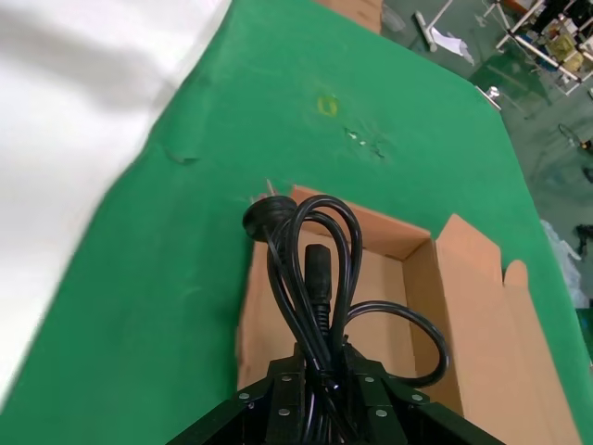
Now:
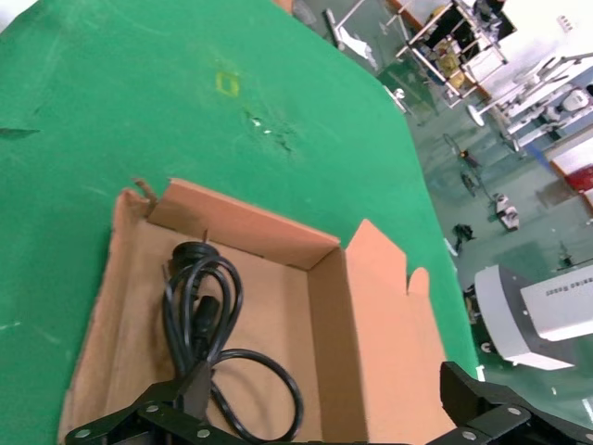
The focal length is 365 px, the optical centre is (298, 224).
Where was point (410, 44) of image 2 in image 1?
[512, 33]
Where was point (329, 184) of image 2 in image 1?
[421, 186]
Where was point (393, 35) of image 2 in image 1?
[492, 26]
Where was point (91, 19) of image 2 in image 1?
[226, 72]
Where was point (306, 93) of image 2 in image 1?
[396, 105]
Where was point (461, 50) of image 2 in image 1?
[578, 28]
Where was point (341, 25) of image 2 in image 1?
[432, 26]
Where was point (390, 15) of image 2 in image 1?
[487, 5]
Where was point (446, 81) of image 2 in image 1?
[559, 65]
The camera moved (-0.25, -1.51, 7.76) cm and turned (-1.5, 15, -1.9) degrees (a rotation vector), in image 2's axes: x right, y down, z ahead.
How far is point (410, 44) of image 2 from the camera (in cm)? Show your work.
Match in image 1: (512, 33)
Lens distortion: small
Corrected for the turn = (512, 33) rotated by (1.5, -15, 1.9) degrees = (406, 47)
Parallax in x = 406 - 410 = -4 px, too small to triangulate
Depth ~ 413.7 cm
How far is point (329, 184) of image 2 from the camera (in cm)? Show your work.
Match in image 1: (421, 186)
Lens distortion: small
Corrected for the turn = (421, 186) rotated by (1.5, -15, 1.9) degrees = (323, 181)
Parallax in x = 323 - 329 = -6 px, too small to triangulate
Depth ~ 49.8 cm
